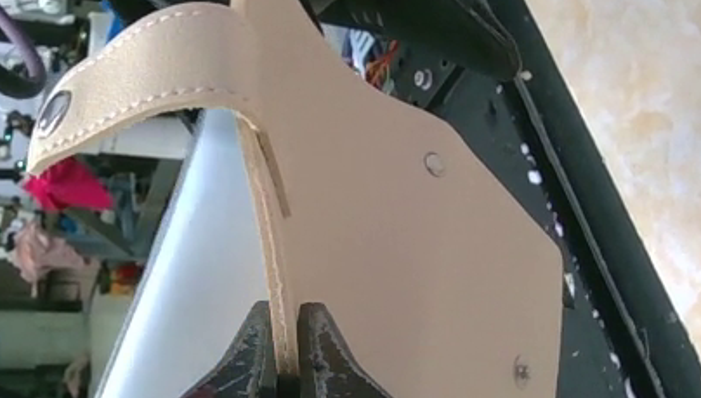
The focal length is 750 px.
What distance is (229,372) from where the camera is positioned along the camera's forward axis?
10.2 cm

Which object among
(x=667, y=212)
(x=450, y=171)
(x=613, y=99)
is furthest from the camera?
(x=613, y=99)

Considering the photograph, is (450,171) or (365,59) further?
(365,59)

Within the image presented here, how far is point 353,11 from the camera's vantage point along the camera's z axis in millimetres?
256

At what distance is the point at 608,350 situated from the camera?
356mm

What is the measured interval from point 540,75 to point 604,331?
0.148 meters

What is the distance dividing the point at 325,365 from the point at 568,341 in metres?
0.301

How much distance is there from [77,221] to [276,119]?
337.6 centimetres

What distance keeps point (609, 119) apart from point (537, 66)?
7.2 centimetres

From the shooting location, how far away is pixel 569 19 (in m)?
0.399

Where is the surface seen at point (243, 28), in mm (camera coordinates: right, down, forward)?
(-21, -34, 148)

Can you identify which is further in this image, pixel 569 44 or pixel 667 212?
pixel 569 44

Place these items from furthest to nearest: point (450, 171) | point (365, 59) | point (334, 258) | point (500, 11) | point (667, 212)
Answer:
1. point (365, 59)
2. point (500, 11)
3. point (667, 212)
4. point (450, 171)
5. point (334, 258)

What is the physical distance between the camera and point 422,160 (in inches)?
7.69

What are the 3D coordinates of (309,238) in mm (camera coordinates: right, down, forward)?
(-8, 8, 152)

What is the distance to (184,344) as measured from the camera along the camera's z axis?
16.4cm

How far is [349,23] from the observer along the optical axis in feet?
0.869

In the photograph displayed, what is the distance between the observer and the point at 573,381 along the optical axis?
37.5 cm

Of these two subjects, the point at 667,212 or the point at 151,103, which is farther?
the point at 667,212

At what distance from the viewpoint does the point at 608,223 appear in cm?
37.0

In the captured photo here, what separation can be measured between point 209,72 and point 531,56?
326 mm

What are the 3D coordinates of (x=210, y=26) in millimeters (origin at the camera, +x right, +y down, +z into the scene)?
(-27, -33, 144)
